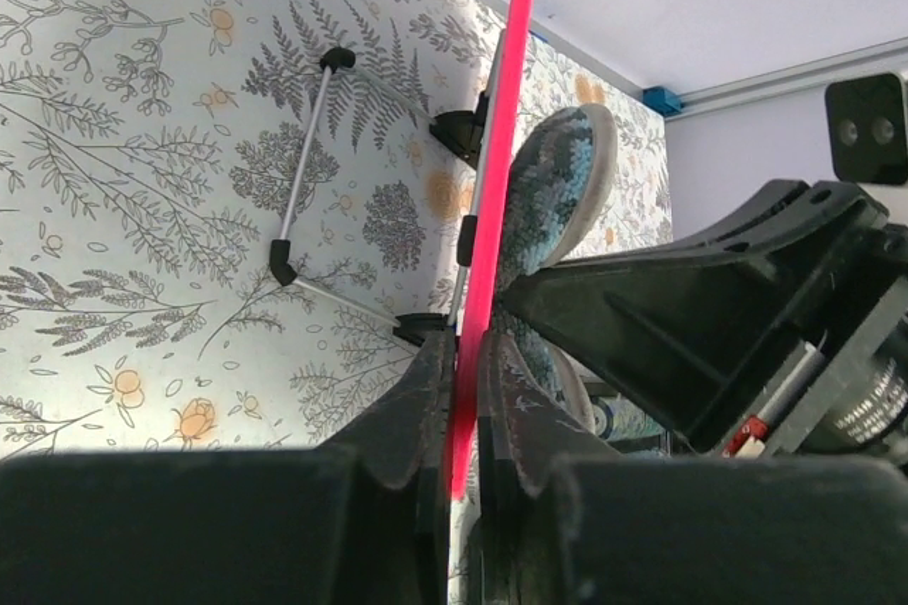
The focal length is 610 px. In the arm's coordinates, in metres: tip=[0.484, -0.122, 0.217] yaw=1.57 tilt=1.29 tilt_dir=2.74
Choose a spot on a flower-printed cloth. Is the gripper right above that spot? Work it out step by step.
Flower-printed cloth: pixel (98, 60)
Where the gripper would land: (111, 371)
Offset right in the image: about -0.025 m
Offset up in the image: about 0.137 m
Image right, in the arm's axes = (cos(yaw), sin(yaw)) = (cos(1.57), sin(1.57)) = (0.001, 1.000)
Image up, in the arm's axes = (-sin(yaw), cos(yaw)) = (-1.000, 0.001)
Move = offset right * image right + offset up * image up = -0.025 * (0.001, 1.000) + 0.137 * (-1.000, 0.001) = (-0.137, -0.025) m
Goal = tip + move = (0.484, -0.122) + (-0.137, -0.025) = (0.347, -0.147) m
Length of the move = sqrt((-0.137)^2 + (-0.025)^2) = 0.139 m
Lined up (within 0.02 m)? 0.139 >= 0.02, so no
